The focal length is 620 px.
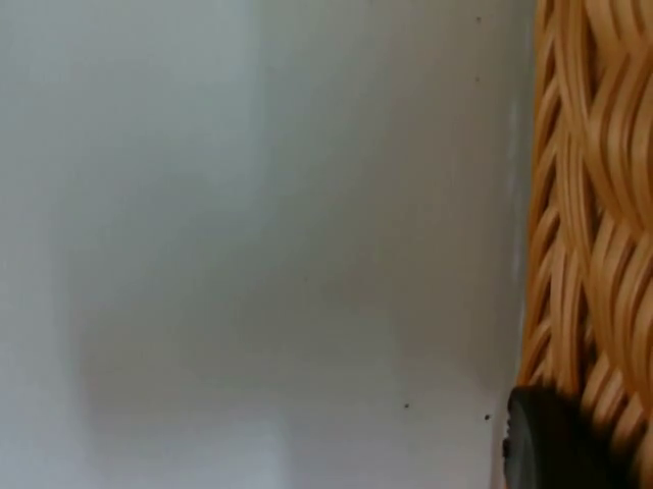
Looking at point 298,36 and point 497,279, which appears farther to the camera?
point 497,279

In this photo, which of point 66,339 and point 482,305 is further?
point 482,305

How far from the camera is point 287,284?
120 millimetres

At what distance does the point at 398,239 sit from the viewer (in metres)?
0.127

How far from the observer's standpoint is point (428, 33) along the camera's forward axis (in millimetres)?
119

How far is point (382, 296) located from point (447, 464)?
1.79 inches

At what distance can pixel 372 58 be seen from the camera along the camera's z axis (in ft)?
0.381

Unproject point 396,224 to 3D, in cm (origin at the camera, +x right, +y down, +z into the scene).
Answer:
(1.3, -0.6, 12.6)

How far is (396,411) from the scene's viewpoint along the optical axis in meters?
0.137

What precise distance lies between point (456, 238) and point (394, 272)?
0.051ft

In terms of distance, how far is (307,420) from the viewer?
12.9 centimetres

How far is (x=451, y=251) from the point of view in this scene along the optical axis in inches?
5.22

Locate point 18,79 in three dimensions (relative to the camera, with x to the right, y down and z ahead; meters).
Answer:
(-0.047, -0.027, 0.095)

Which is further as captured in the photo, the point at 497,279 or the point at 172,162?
the point at 497,279

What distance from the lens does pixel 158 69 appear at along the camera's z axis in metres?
0.102

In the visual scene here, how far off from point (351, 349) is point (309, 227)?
28mm

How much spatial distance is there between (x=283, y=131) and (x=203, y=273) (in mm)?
29
